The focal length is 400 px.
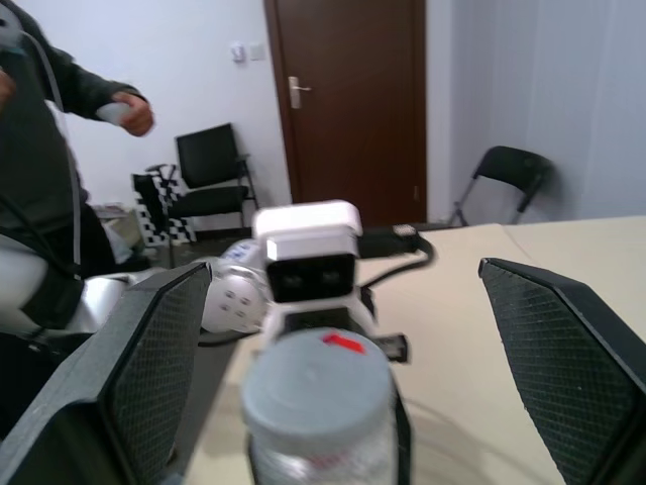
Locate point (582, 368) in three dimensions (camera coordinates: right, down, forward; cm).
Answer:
(4.4, 2.2, 6.6)

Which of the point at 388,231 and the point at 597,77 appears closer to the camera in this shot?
the point at 388,231

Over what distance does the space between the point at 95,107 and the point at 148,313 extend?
0.955 metres

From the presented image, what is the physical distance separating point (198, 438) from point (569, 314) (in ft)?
1.120

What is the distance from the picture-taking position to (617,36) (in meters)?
0.898

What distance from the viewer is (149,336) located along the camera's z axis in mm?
68

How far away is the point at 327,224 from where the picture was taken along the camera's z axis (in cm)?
17.7

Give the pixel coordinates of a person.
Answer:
(45, 121)

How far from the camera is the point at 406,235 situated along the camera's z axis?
0.655ft

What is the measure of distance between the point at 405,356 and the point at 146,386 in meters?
0.148

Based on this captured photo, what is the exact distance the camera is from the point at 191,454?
32.0 cm

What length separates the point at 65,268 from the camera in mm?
324

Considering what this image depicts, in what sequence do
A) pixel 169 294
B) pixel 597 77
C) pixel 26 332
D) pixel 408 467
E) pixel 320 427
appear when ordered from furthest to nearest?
pixel 597 77
pixel 26 332
pixel 408 467
pixel 320 427
pixel 169 294

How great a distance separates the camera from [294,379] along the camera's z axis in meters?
0.127

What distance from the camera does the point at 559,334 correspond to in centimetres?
7.2

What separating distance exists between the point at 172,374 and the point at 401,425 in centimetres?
11.9

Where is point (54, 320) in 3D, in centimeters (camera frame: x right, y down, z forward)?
(-20.2, 6.1, 29.8)

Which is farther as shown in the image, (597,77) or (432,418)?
(597,77)
